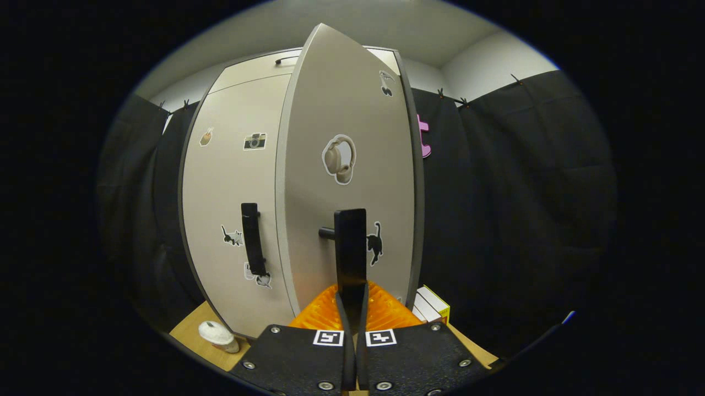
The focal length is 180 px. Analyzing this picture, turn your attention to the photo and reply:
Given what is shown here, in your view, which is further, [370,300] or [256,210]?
[256,210]

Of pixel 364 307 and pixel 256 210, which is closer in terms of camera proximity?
pixel 364 307

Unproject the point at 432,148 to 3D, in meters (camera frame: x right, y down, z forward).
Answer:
(0.333, -0.257, 0.655)

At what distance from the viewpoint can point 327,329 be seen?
0.069 metres

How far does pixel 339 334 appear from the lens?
60mm

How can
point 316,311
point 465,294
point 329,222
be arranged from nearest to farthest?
point 316,311 < point 329,222 < point 465,294

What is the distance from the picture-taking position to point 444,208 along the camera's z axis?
67.1 centimetres

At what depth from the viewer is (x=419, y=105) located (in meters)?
0.653

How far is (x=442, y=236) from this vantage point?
67.1 centimetres

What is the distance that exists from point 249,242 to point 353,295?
0.363ft

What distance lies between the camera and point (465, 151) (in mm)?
696

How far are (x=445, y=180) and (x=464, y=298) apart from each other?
0.712 meters

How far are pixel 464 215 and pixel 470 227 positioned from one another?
7.8 cm

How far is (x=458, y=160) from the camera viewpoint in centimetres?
68.8

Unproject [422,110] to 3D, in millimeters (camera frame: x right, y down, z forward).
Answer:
(315, -474, 655)

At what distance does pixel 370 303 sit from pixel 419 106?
0.849 meters

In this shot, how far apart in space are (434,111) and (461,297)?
107.0 cm

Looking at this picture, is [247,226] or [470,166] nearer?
[247,226]

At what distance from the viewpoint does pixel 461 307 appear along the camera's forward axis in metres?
0.660

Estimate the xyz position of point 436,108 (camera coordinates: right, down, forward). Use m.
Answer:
(0.399, -0.513, 0.665)

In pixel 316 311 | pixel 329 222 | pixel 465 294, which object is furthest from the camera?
pixel 465 294

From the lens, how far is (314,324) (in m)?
0.073

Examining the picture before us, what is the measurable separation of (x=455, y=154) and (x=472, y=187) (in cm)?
19.4
